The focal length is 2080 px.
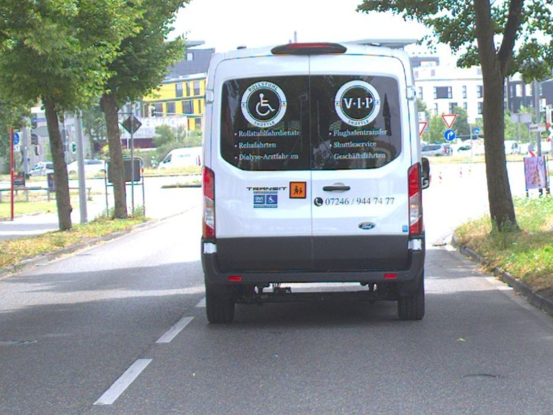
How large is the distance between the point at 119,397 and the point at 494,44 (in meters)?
22.3

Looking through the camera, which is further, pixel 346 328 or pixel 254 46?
pixel 346 328

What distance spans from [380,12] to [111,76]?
12.2 m

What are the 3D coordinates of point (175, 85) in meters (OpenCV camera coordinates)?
(-2.63, -3.19, 54.51)

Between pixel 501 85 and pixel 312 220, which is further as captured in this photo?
pixel 501 85

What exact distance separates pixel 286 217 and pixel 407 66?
1645mm

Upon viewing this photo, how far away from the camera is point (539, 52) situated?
34.7m

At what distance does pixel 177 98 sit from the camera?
182 feet

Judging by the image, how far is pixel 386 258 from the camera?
17589mm

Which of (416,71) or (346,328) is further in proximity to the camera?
(346,328)

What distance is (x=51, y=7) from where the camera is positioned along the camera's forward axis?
1360 inches

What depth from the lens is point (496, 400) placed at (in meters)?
13.2

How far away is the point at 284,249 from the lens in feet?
57.5

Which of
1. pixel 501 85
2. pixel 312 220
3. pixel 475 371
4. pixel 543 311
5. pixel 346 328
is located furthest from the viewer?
pixel 501 85

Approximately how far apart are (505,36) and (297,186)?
1582cm

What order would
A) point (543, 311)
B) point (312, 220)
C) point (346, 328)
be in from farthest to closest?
point (543, 311), point (346, 328), point (312, 220)

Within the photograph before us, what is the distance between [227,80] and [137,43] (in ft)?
98.5

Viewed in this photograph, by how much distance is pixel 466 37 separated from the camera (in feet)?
115

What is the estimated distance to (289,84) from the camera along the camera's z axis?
17.6 m

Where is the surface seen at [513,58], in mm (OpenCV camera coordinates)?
(3786, -2357, 32935)

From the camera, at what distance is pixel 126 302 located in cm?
2403

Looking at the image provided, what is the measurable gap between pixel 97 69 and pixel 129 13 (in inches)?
88.9

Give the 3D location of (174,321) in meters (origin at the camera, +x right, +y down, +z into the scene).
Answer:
(-1.00, 1.11, 20.38)
